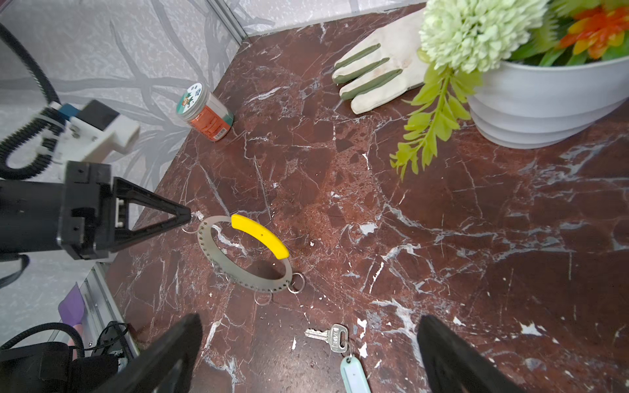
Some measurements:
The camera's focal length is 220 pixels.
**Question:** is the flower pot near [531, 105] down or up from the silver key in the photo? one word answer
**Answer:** up

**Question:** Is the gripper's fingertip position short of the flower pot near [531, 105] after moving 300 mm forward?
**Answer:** no

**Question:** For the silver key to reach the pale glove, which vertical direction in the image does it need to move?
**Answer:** up

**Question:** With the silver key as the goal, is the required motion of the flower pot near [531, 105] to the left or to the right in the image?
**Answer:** left

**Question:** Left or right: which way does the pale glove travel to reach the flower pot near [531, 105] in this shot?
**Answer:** right

